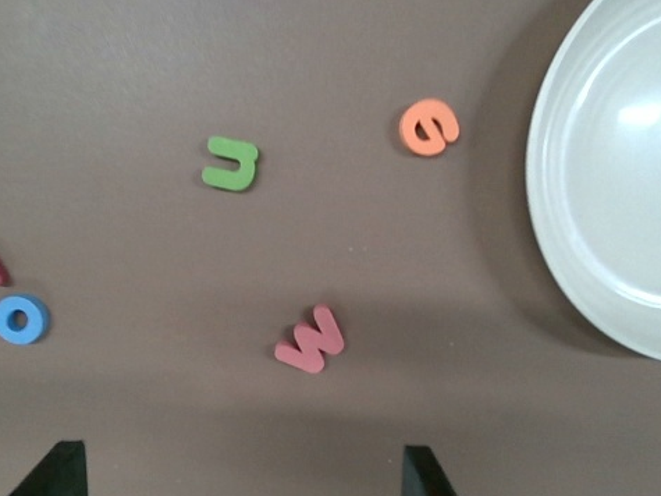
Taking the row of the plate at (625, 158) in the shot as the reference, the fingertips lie below it.
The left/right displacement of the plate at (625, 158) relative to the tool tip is 17.6 cm to the right.
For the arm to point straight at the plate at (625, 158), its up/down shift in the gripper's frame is 9.8 cm up.
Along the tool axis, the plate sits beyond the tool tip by 10.4 cm.
